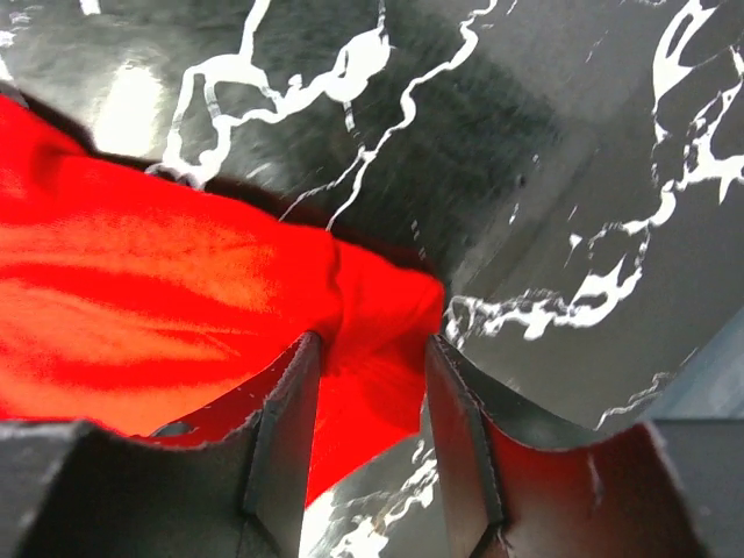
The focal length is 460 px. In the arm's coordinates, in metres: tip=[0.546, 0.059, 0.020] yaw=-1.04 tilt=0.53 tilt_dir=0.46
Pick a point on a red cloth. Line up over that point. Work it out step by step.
Red cloth: at (151, 291)
Where the gripper would land: (371, 343)
Gap right in the image ≈ -0.065 m
Gap up in the image ≈ 0.021 m
Image right, in the arm's axes = (cos(yaw), sin(yaw)) = (cos(-1.04), sin(-1.04)) = (0.506, -0.862)
Image up, in the arm's axes = (-sin(yaw), cos(yaw)) = (0.862, 0.506)
Move = gap right * image right + gap up * image up = -0.065 * (0.506, -0.862) + 0.021 * (0.862, 0.506) = (-0.015, 0.067) m
New position = tip + move = (0.546, 0.059) + (-0.015, 0.067) = (0.531, 0.126) m
Length of the move = sqrt((-0.015)^2 + 0.067^2) = 0.069 m
Lined up already (within 0.02 m)? 0.069 >= 0.02, so no
